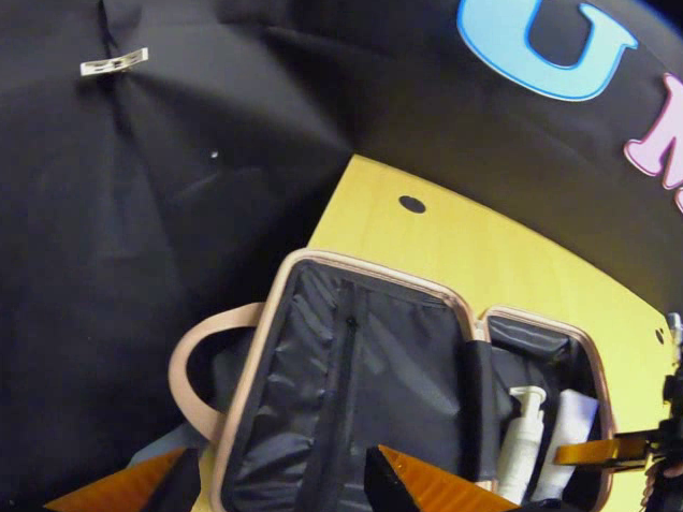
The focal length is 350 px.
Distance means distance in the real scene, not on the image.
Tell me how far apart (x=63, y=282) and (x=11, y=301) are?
9.4 centimetres

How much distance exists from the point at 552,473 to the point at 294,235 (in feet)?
2.646

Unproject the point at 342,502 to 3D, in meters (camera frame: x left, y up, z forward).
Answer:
(-0.009, -0.223, 0.214)

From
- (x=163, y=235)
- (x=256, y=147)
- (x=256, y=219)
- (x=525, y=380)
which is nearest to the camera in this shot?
(x=525, y=380)

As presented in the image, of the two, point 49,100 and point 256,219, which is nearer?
point 49,100

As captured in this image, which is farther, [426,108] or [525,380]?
[426,108]

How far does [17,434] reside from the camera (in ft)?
1.039

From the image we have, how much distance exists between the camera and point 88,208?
15.74 inches

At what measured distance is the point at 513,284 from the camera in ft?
1.898

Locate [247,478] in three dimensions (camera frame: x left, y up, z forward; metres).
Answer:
(0.067, -0.191, 0.207)

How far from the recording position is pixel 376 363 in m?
0.320

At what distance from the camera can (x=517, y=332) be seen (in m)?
0.414

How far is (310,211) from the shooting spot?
0.861m

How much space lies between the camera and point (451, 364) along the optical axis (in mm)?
340

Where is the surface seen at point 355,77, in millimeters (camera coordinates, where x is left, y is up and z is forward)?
(-38, 364, 546)

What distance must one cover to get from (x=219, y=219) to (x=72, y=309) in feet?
1.210

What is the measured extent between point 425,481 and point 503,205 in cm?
73.4

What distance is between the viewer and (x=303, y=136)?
2.200 ft

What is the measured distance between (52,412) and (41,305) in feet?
0.830

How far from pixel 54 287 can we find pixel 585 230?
104.2 cm

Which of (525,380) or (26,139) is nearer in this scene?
(26,139)

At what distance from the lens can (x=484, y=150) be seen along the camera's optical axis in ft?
1.995

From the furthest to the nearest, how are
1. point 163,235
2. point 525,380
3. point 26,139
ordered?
point 163,235
point 525,380
point 26,139
